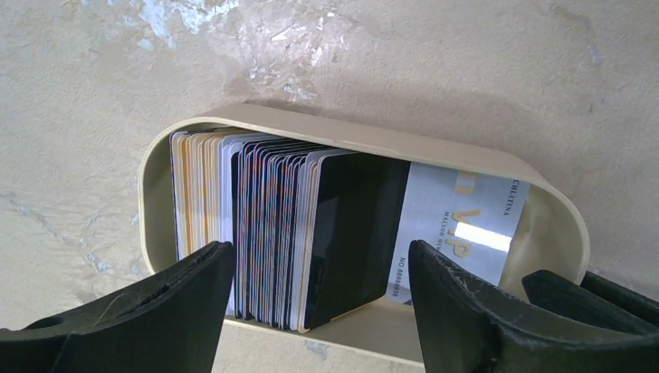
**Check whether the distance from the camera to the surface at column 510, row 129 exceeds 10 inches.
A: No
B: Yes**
A

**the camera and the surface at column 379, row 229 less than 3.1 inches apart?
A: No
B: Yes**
A

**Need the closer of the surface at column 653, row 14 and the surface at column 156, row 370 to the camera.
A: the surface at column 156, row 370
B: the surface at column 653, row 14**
A

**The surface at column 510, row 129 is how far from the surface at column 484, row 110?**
0.6 inches

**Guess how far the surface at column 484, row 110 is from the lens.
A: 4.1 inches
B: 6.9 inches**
B

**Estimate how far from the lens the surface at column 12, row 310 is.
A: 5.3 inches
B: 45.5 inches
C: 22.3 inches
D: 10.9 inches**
D

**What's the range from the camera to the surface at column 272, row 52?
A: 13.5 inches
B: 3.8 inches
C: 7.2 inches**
C

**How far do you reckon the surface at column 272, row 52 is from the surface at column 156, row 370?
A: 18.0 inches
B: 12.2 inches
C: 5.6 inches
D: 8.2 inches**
C

